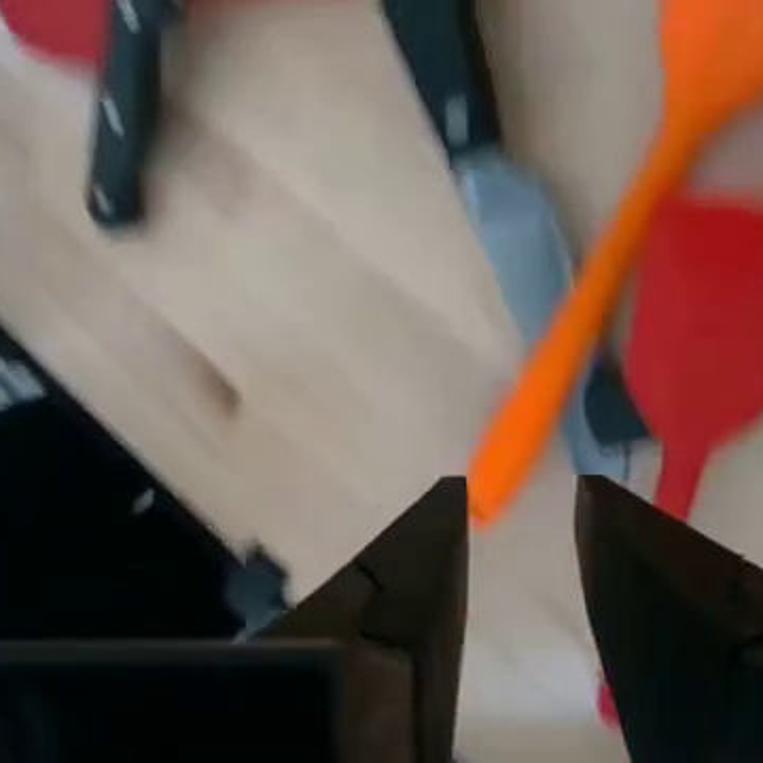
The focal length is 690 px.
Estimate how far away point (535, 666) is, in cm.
28.0
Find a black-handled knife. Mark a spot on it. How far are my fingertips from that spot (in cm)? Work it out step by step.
Where the fingertips would meet: at (519, 501), depth: about 10.9 cm
Black-handled knife: at (132, 71), depth: about 21.6 cm
Ahead = object depth - fingertip depth = 21.6 - 10.9 = 10.7 cm
Right of the fingertips: about -11.3 cm
Down from the fingertips: about -11.8 cm
Distance = sqrt(ahead^2 + right^2 + down^2) = sqrt(10.7^2 + (-11.3)^2 + (-11.8)^2) = 19.5 cm
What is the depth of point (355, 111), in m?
0.211
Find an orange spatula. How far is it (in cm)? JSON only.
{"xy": [738, 43], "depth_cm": 14.6}
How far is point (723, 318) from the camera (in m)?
0.156
